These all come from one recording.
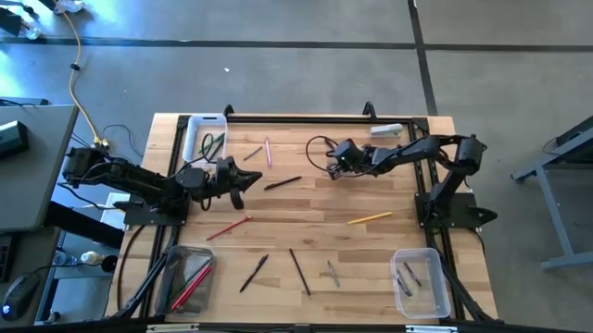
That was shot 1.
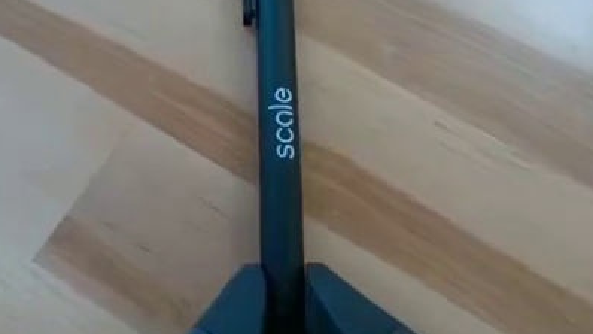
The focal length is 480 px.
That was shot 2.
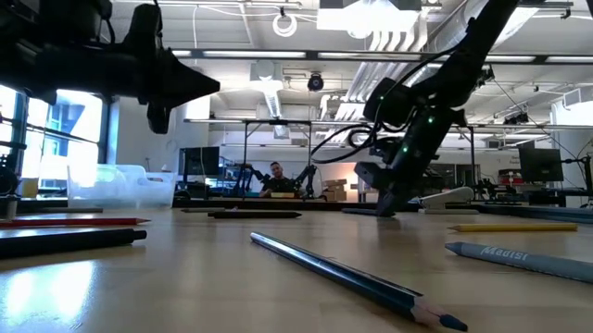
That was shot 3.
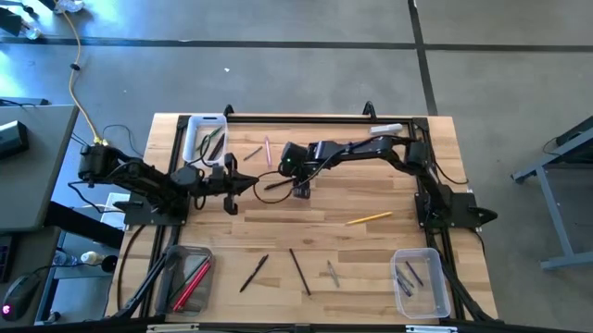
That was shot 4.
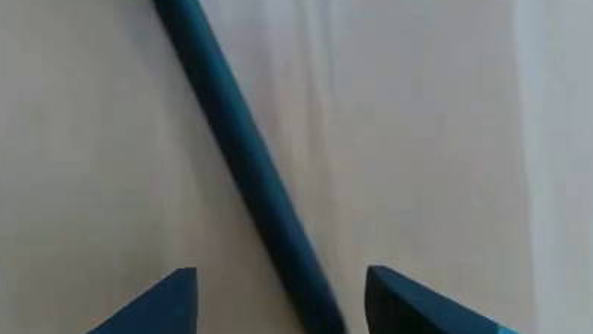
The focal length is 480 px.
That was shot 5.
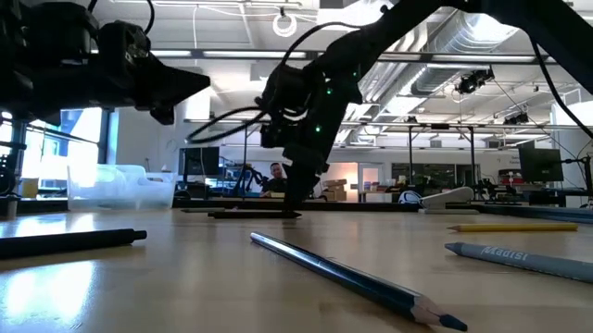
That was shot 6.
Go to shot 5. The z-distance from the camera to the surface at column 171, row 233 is 4 inches.
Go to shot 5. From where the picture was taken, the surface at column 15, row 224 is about 4 inches away.
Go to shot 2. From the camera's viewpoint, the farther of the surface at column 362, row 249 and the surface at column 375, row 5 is the surface at column 375, row 5.
